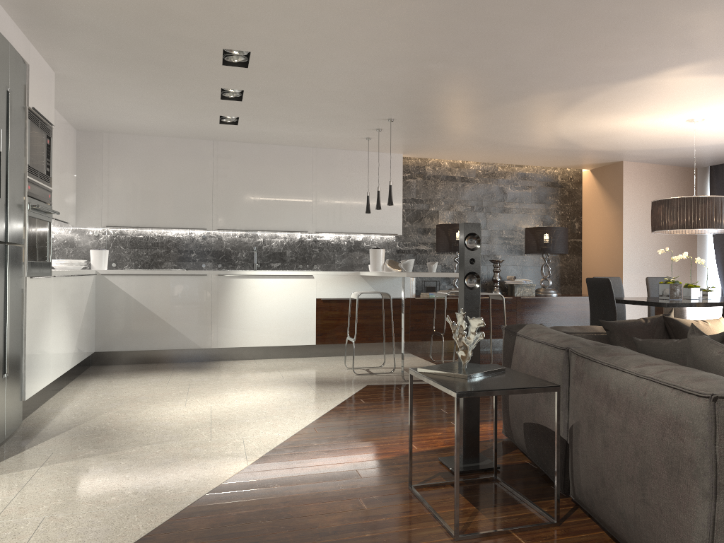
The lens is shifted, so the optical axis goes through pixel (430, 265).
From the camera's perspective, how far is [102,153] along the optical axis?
22.3 ft

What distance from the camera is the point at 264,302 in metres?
7.00

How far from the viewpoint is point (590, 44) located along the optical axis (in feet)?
13.3

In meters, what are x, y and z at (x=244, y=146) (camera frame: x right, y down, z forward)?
(-2.18, -1.40, 7.28)

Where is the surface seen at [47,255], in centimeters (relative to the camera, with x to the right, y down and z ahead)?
(-284, -7, 461)

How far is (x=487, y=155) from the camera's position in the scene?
315 inches

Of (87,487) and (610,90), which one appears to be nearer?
(87,487)

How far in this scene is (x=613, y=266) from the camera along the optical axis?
8477 mm

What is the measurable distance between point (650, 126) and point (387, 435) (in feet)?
14.1

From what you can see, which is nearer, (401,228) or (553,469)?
(553,469)

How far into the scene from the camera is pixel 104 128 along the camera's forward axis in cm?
658

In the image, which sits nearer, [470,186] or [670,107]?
[670,107]

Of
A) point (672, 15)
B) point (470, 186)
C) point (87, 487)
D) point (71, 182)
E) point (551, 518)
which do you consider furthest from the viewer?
point (470, 186)

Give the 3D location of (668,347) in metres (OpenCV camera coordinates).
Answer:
(0.98, 0.34, 2.57)

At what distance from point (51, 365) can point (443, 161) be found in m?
5.32

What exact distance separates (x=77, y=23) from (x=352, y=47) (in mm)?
1661

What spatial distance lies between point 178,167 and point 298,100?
236cm

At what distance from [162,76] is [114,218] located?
2630 millimetres

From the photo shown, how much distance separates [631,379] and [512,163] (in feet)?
21.7

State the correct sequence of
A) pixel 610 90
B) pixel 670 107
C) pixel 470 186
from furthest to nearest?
pixel 470 186 → pixel 670 107 → pixel 610 90

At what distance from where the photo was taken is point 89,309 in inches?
242

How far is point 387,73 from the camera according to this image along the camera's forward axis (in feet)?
15.3

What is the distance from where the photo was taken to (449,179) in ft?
27.9
